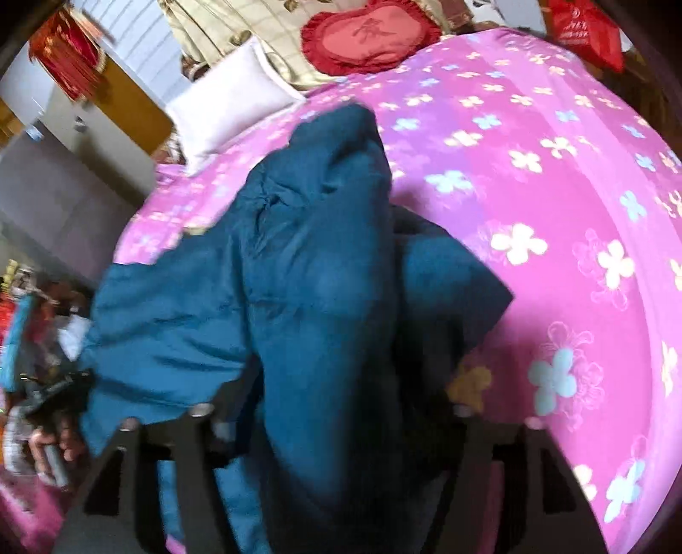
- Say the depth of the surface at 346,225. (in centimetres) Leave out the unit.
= 10.4
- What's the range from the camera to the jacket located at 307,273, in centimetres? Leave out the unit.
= 10.2
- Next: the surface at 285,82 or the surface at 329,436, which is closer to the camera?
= surface at 329,436
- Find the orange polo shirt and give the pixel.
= No orange polo shirt in view.
